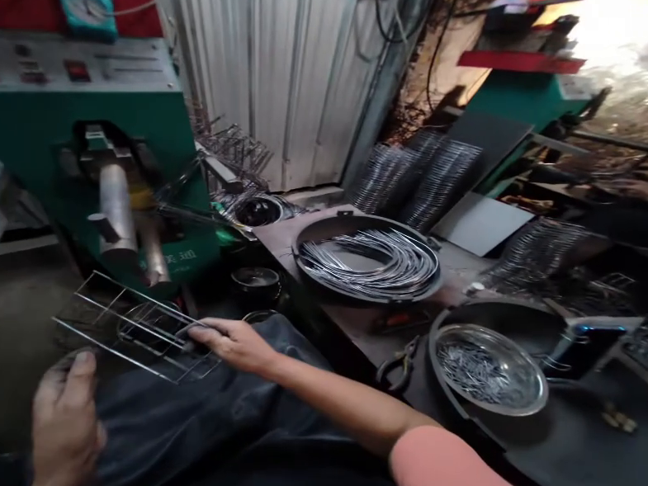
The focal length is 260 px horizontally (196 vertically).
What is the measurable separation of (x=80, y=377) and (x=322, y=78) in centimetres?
154.9

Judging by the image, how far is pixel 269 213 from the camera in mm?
1195

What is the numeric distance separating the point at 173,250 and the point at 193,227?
6.50 inches

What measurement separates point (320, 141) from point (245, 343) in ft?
4.84

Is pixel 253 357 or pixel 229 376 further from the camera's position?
pixel 229 376

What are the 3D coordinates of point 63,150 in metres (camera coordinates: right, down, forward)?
(-0.485, -0.229, 0.427)

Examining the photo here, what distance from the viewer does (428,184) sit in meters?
1.55

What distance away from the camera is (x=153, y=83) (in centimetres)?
44.4

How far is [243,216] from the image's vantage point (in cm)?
137.0

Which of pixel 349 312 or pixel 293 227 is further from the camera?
pixel 293 227

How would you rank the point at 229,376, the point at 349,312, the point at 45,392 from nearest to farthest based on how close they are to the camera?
the point at 45,392 < the point at 229,376 < the point at 349,312

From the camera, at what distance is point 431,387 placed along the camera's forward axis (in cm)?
55.4

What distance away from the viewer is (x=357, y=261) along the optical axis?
2.586 feet

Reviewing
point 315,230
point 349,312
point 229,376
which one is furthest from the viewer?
point 315,230

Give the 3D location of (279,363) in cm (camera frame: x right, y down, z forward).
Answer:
(-5.3, 18.3, 29.8)

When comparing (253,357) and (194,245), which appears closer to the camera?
(253,357)

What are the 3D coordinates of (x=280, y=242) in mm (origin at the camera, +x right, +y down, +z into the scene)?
(-136, -3, 796)

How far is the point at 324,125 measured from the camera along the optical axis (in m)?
1.40

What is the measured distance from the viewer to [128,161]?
18.16 inches

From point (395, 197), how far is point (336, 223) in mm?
1096

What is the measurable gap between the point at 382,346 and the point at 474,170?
134.3 cm

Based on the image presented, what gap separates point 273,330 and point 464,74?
267.0cm

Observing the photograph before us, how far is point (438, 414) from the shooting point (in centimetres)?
54.3
